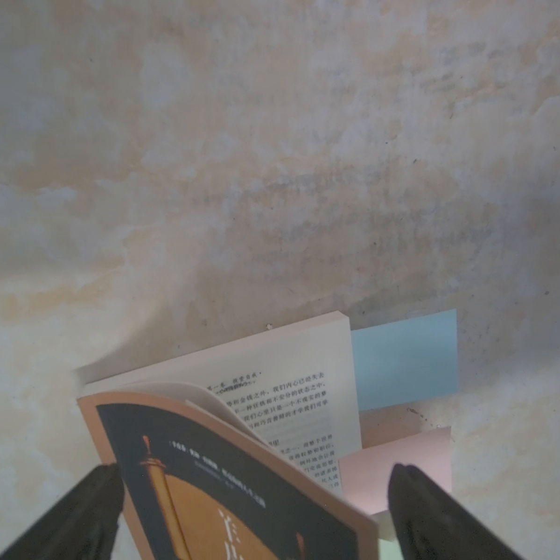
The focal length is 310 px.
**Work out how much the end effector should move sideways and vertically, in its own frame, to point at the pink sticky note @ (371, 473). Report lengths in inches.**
Right: 4 in, down: 5 in

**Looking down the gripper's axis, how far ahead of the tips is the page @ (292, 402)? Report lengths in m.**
0.08 m

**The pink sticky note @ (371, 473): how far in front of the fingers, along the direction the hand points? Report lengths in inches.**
3 in

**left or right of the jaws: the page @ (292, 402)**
Right

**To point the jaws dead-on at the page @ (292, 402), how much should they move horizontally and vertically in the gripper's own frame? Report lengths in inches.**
Right: 1 in, down: 2 in

